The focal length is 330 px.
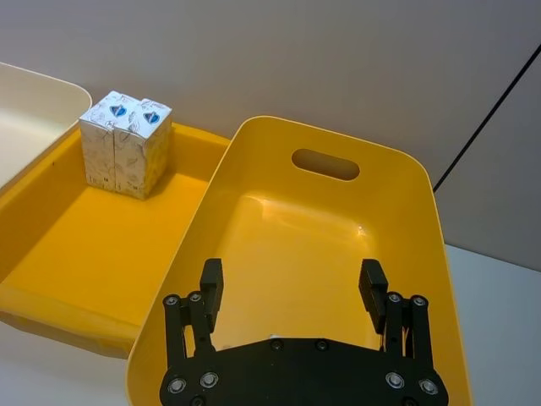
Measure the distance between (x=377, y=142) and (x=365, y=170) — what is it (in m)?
0.035

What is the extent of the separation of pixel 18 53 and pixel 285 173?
0.350 meters

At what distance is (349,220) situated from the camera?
16.94 inches

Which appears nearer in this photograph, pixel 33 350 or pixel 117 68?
pixel 33 350

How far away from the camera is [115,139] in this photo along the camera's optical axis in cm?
33.4

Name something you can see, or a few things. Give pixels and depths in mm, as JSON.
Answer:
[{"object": "yellow bin", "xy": [406, 220], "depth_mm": 358}]

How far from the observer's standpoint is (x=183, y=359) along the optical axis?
122mm

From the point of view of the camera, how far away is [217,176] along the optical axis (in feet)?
0.961

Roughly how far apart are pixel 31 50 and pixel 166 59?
17.3 centimetres

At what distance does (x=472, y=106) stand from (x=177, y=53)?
0.298 metres

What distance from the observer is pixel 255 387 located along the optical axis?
105 mm

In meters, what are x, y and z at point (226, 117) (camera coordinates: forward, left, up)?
(0.388, 0.052, 0.099)

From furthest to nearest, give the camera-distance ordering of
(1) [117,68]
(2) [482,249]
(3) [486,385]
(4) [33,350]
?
1. (2) [482,249]
2. (1) [117,68]
3. (3) [486,385]
4. (4) [33,350]

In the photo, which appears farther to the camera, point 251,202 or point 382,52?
point 251,202

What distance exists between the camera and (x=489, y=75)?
0.958 feet

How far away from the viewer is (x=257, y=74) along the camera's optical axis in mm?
342

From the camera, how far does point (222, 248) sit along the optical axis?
14.71 inches

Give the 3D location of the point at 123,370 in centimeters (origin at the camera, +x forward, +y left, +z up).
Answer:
(28.0, 12.6, -14.2)
